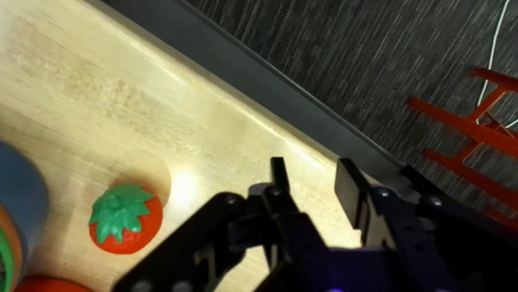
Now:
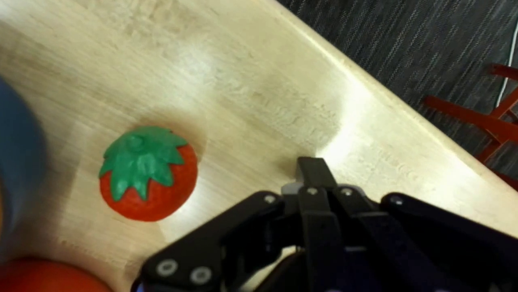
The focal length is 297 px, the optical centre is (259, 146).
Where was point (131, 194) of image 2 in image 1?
[111, 239]
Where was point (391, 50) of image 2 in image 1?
[375, 53]
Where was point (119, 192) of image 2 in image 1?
[102, 237]
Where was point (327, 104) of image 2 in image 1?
[262, 159]
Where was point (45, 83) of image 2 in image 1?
[47, 151]
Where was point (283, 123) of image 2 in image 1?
[230, 174]
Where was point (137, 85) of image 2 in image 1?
[117, 151]
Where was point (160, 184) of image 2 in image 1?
[132, 231]
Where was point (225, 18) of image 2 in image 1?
[180, 104]
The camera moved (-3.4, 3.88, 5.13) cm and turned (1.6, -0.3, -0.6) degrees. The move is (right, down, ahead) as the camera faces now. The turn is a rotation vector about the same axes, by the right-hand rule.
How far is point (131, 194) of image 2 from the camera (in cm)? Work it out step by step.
In image 1: (111, 239)
Lens distortion: small
With the camera's turn undone = (111, 239) rotated by (-1.6, 0.3, 0.6) degrees = (111, 246)
Parallax in y = 246 - 194 = 52 px
Pixels from centre = 246 - 146 = 100 px
Depth = (focal length * move down - pixels from centre * move ahead) / parallax = (297 * 3.88 - 100 * 5.13) / 52 = (1152.36 - 513) / 52 = 639.36 / 52 = 12.3 cm
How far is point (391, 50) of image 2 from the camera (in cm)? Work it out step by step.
In image 1: (375, 53)
Lens distortion: small
With the camera's turn undone = (375, 53) rotated by (-1.6, 0.3, 0.6) degrees = (377, 63)
Parallax in x = 377 - 391 = -14 px
Pixels from centre = 377 - 259 = 118 px
Depth = (focal length * move right - pixels from centre * move ahead) / parallax = (297 * (-3.4) - 118 * 5.13) / (-14) = (-1009.8 - 605.34) / (-14) = -1615.14 / (-14) = 115.4 cm
